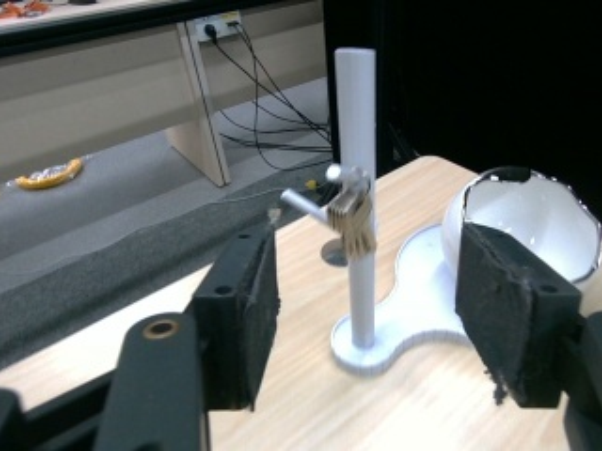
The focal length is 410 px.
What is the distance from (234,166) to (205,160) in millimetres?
167

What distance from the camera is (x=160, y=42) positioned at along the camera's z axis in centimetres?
133.9

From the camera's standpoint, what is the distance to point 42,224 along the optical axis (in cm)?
167.3

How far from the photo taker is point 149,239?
1.54m

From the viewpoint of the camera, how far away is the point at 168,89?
1.42m

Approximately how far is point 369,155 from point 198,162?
168.6 cm

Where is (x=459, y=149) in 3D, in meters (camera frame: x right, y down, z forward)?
(0.477, -0.229, 1.185)

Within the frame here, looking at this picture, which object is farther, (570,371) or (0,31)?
(0,31)

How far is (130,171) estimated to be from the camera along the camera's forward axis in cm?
192.8

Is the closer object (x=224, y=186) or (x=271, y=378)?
(x=271, y=378)

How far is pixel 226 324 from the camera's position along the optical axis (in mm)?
72

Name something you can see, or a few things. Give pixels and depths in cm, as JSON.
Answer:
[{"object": "small peg", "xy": [337, 173], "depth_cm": 21.8}]

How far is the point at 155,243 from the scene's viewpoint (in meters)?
1.52

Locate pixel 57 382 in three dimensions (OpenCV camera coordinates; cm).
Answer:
(-21.2, 13.7, 37.5)

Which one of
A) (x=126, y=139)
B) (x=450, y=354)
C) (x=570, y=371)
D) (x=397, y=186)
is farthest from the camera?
(x=126, y=139)

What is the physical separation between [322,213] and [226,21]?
1358 mm

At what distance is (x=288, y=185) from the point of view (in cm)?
173.3

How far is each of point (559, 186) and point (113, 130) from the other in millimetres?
1374
